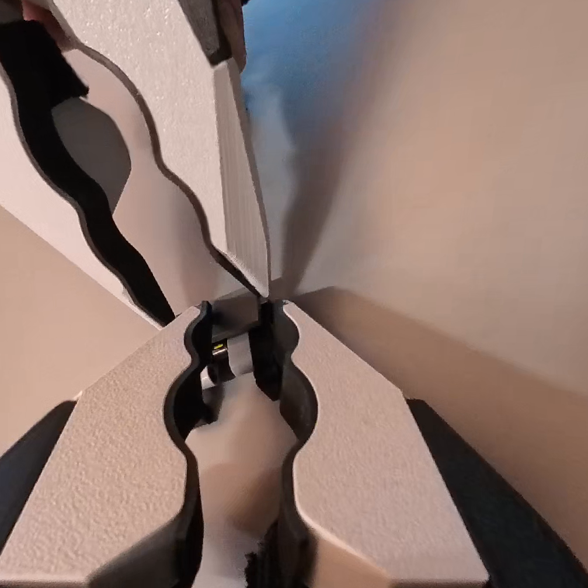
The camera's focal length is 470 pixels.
[request] please estimate depth for the surface at (338, 148)
[reply] 175 millimetres
[request] Kindly provide the distance between the surface at (222, 34) and the surface at (338, 148).
[reply] 71 millimetres
[request] Check which of the surface at (393, 491) and the surface at (222, 34) is farther from the camera.
[reply] the surface at (222, 34)
[request] How far does the camera sit from the surface at (573, 362)?
[reply] 125 millimetres
[request] Which one's nearer, the surface at (396, 37) or the surface at (164, 127)?
[reply] the surface at (164, 127)
[request] Tell me how far into the scene the surface at (373, 553) sits, measured from the camera.
[reply] 63 millimetres
